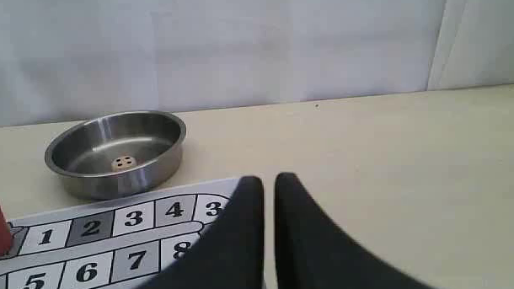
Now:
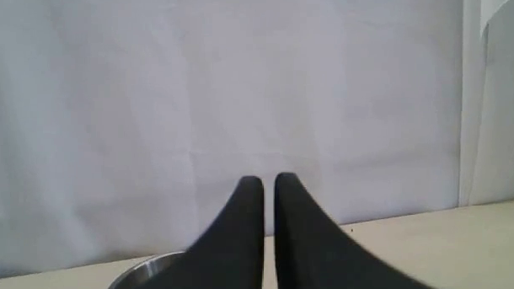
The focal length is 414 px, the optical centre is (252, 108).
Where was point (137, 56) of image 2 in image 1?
out of view
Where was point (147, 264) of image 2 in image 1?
[99, 121]
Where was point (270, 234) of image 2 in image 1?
[234, 107]
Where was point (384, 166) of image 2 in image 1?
[360, 43]
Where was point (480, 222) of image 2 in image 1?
[447, 104]
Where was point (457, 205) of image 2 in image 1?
[427, 87]
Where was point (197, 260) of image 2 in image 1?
on the gripper
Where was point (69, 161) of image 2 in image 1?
[10, 7]
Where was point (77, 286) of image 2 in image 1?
[25, 143]
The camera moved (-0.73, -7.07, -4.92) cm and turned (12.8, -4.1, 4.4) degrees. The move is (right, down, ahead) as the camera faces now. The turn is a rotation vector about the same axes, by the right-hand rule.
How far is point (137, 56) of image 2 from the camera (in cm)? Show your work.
Same point in image 1: out of view, so can't triangulate
Depth by eye ~ 66.7 cm
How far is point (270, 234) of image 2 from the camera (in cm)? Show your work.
Same point in image 1: (234, 107)
Lens distortion: small
Without the rotation = (234, 107) rotated by (-12.8, 4.1, -4.4) degrees = (267, 201)
Shift in y = 201 - 234 = -33 px
Pixels from centre = 201 - 108 = 93 px
Depth = (focal length * move down - pixels from centre * move ahead) / shift = (414 * (-7.07) - 93 * (-4.92)) / (-33) = (-2926.98 - (-457.56)) / (-33) = -2469.42 / (-33) = 74.8 cm
